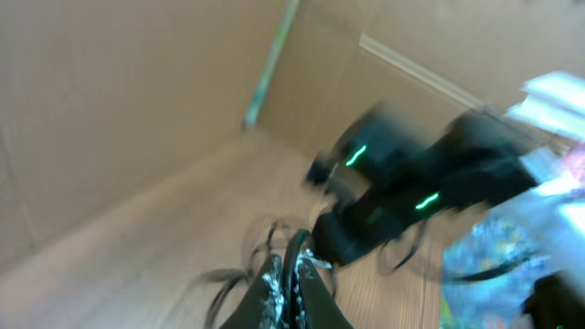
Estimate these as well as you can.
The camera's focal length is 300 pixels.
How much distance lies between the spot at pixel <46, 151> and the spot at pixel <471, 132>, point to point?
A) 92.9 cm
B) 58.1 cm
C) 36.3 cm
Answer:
B)
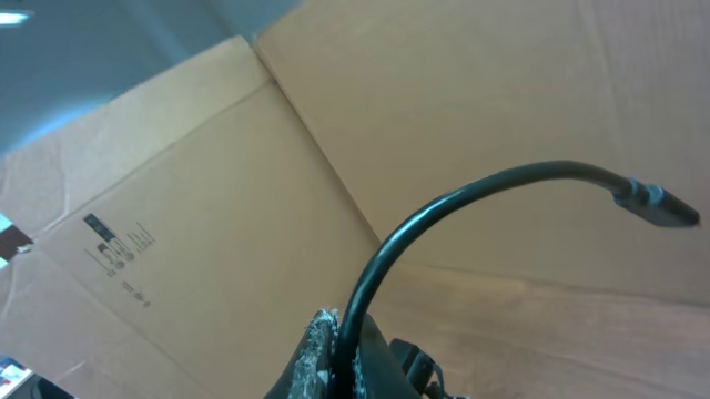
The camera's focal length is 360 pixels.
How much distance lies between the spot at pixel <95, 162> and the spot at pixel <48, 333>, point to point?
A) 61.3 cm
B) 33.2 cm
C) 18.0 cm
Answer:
B)
